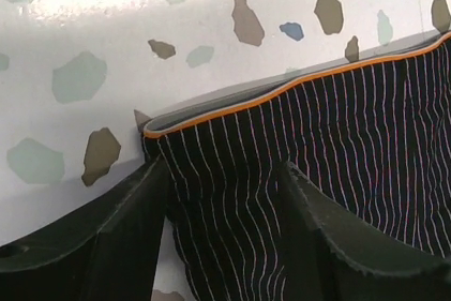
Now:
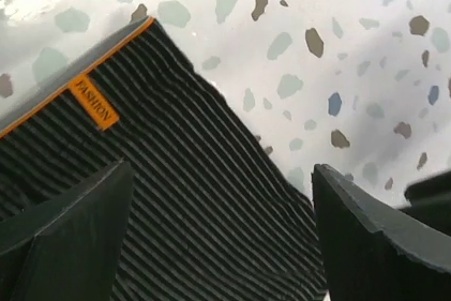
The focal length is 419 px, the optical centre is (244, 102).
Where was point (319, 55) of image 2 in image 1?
out of view
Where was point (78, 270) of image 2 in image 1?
on the gripper
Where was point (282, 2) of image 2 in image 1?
out of view
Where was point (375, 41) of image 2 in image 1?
out of view
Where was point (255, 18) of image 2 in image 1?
out of view
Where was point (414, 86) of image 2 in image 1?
out of view
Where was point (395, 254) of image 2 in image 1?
on the gripper
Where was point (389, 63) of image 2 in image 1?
out of view
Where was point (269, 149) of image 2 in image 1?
out of view
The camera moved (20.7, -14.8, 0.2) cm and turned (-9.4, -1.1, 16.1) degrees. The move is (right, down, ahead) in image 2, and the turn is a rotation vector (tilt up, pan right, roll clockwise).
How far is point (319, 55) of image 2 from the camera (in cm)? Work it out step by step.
Match in image 1: out of view, so can't triangulate
Estimated depth: about 27.6 cm
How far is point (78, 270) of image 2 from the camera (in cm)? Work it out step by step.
Match in image 1: it moves with the camera, so can't triangulate
Estimated depth: about 9.8 cm
